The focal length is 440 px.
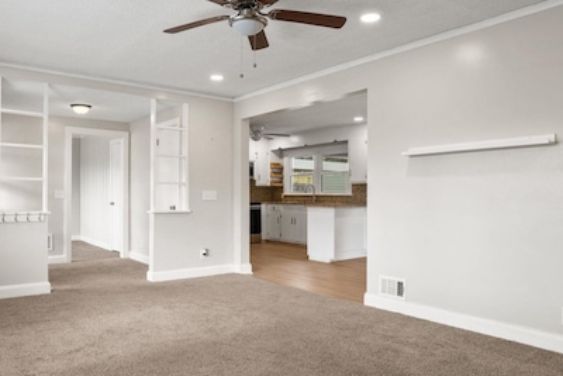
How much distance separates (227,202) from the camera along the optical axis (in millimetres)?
6353

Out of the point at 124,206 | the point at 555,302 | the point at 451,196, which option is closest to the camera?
the point at 555,302

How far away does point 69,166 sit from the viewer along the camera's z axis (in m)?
7.20

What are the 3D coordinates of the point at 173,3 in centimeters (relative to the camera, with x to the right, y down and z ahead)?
(-79, -135, 322)

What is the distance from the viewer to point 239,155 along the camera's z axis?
635 cm

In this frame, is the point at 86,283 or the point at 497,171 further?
the point at 86,283

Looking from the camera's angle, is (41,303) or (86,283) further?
(86,283)

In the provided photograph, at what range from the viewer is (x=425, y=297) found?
4.01 meters

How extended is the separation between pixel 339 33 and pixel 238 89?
2299 mm

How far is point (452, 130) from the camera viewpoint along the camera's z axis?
386cm

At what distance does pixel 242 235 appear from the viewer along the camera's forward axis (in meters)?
6.28

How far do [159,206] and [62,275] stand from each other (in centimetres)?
162

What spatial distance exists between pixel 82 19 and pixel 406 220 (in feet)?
10.8

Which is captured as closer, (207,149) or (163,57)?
(163,57)

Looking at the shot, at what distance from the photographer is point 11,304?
14.0 ft

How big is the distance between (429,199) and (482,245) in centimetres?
60

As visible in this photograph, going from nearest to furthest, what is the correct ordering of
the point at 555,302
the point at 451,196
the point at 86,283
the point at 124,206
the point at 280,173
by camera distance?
1. the point at 555,302
2. the point at 451,196
3. the point at 86,283
4. the point at 124,206
5. the point at 280,173

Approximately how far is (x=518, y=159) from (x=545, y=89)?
0.53 m

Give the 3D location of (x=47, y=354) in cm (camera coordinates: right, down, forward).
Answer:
(-163, 115, 294)

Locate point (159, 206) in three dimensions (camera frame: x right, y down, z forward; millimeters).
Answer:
(-1794, 271, 6352)

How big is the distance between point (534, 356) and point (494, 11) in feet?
8.33

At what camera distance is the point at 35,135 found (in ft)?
21.5

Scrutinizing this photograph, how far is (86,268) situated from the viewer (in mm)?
6461
